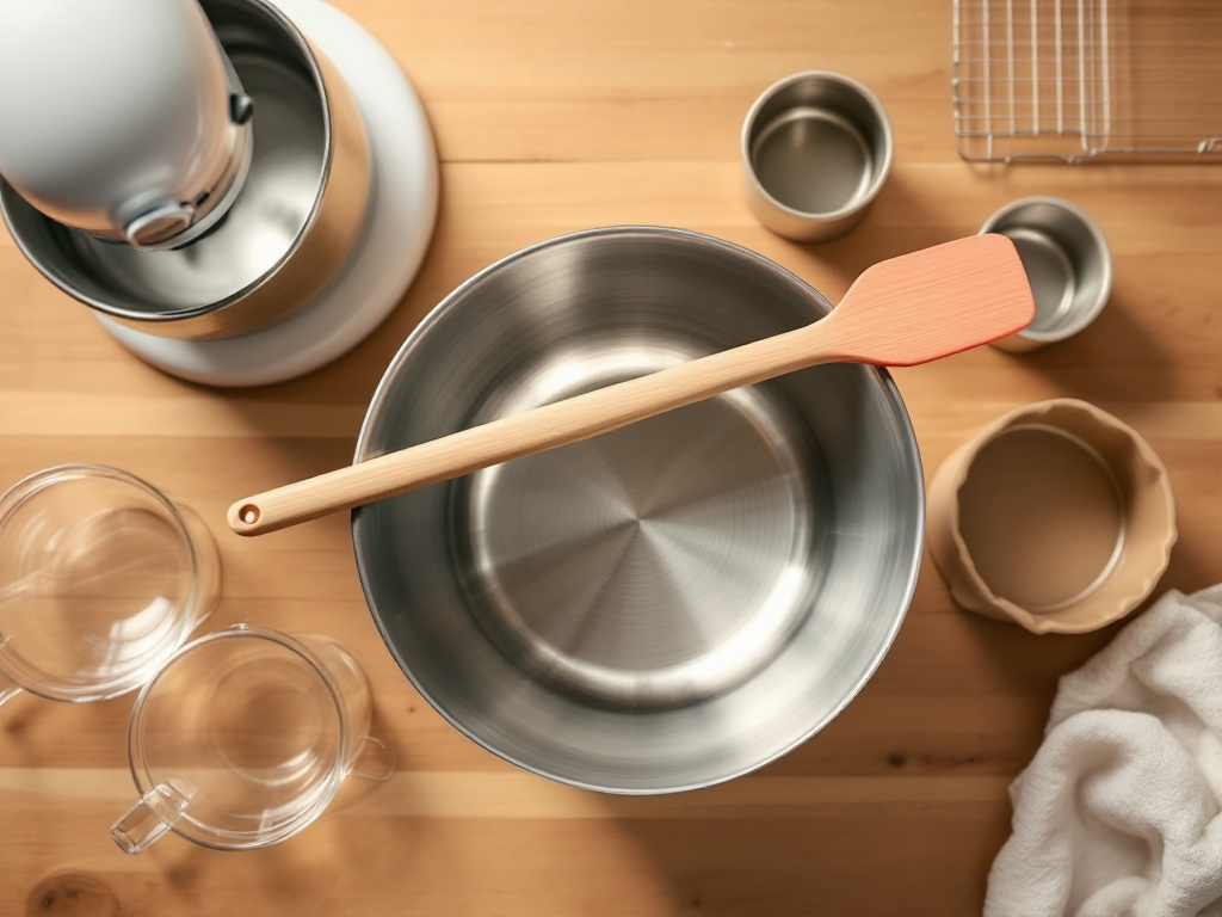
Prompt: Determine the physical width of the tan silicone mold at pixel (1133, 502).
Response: approx. 9.7 cm

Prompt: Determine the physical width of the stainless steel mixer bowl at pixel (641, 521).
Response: approx. 22.2 cm

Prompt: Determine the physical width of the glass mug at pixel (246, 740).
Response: approx. 8.8 cm

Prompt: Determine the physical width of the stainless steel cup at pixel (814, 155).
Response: approx. 6.1 cm

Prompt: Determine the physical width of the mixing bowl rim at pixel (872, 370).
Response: approx. 20.2 cm

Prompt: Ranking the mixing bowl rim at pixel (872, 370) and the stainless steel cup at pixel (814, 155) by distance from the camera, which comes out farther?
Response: the stainless steel cup

